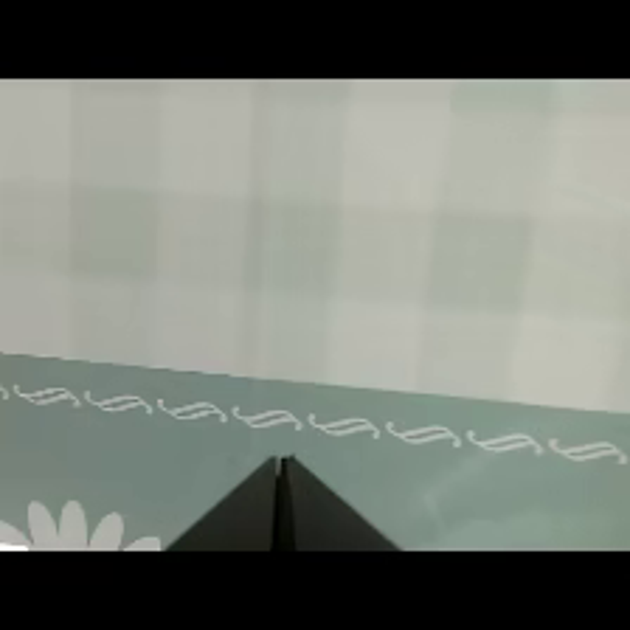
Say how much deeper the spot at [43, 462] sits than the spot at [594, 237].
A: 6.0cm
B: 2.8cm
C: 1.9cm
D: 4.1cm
A
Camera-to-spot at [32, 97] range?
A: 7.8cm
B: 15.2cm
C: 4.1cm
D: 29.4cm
D
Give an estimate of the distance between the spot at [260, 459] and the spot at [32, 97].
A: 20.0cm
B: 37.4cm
A
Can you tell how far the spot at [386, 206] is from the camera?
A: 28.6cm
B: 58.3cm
A
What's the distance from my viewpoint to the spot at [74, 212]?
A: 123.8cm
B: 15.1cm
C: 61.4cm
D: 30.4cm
D
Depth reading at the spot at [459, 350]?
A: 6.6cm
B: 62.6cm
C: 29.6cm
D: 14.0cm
C
